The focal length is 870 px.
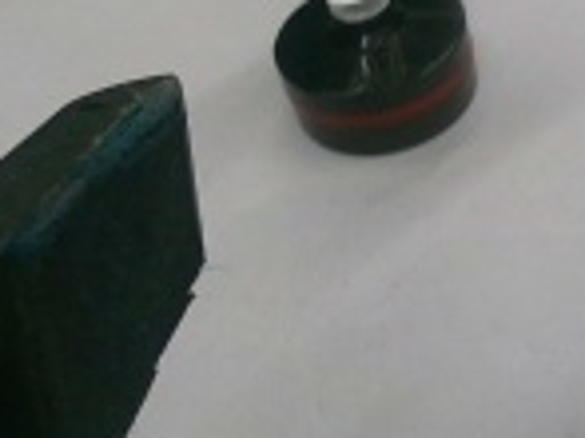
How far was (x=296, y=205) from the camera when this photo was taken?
0.748 feet

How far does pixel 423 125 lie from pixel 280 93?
0.052 m

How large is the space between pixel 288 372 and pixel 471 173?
68 mm

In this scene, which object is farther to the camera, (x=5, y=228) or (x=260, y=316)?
(x=260, y=316)

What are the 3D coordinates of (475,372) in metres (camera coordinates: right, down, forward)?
(0.039, 0.033, 0.181)

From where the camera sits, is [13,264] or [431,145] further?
[431,145]

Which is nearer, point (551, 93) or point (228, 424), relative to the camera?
point (228, 424)

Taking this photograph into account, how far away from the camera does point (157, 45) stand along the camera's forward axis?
292 millimetres

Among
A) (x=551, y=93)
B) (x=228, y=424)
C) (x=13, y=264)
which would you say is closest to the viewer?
(x=13, y=264)

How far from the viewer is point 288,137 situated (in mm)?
245

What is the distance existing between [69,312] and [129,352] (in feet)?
0.042

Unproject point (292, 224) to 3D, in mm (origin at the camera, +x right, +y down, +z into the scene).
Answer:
(1, 1, 224)

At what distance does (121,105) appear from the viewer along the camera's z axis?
3.95 inches

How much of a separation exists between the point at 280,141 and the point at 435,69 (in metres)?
0.051

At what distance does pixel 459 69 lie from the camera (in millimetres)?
222

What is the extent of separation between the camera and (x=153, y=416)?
0.657 feet

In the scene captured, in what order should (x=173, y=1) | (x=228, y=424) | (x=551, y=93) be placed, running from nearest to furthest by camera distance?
(x=228, y=424), (x=551, y=93), (x=173, y=1)

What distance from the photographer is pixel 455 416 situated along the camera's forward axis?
0.176 m

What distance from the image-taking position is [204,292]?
219 millimetres

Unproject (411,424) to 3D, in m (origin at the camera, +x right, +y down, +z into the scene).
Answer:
(0.025, 0.042, 0.178)

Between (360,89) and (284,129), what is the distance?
3.6 cm

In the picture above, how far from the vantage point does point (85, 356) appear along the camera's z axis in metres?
0.083

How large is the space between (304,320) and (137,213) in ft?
0.374
